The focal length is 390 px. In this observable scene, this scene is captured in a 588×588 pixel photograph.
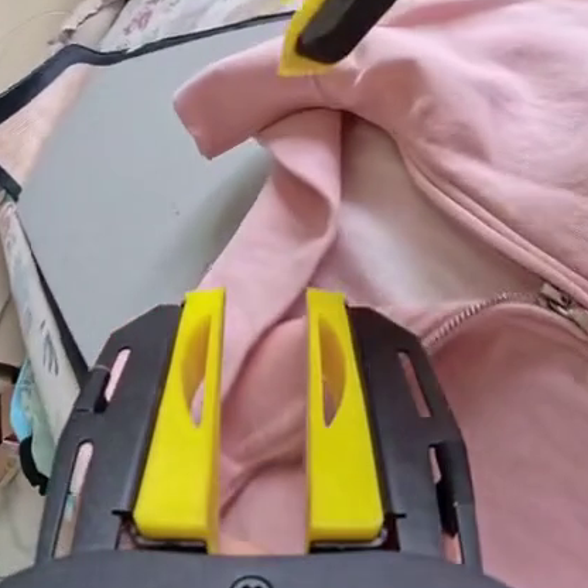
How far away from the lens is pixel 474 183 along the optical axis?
0.672ft

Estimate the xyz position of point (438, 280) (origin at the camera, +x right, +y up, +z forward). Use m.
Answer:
(0.077, 0.007, 0.203)

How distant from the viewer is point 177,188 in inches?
16.98

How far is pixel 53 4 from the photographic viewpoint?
124.8 centimetres

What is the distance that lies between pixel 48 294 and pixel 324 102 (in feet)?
1.77

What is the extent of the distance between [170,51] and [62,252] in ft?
1.42

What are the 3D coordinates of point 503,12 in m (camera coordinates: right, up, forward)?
(0.168, 0.216, 0.237)

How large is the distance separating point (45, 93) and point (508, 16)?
4.396ft

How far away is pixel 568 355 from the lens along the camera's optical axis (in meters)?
0.16

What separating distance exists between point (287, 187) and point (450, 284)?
5.24 inches

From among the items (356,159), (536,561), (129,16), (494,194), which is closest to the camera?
(536,561)

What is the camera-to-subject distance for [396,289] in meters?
0.21

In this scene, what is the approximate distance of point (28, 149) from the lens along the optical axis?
1.00 metres

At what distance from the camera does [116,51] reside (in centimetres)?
94.1

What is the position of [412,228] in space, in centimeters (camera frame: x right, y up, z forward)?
(6.8, 3.7, 22.1)

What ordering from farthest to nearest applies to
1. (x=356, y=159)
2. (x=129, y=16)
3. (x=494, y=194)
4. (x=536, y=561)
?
1. (x=129, y=16)
2. (x=356, y=159)
3. (x=494, y=194)
4. (x=536, y=561)

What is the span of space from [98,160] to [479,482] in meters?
0.72

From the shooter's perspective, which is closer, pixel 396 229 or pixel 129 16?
pixel 396 229

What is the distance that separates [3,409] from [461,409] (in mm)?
1798

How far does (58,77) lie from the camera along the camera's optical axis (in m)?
1.05

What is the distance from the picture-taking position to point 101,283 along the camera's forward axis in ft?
1.50

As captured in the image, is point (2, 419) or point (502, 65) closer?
point (502, 65)

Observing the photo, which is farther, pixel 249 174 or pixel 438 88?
pixel 249 174
